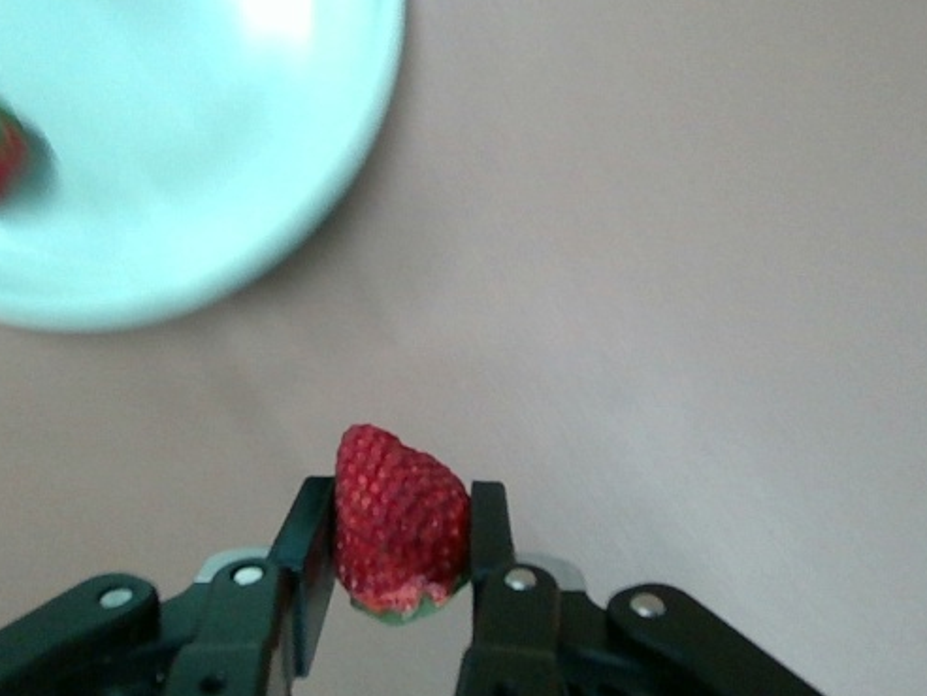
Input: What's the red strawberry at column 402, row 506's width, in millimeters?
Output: 26
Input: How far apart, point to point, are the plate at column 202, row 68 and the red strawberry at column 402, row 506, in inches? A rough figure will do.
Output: 6
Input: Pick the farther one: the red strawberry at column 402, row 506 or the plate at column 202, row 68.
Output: plate
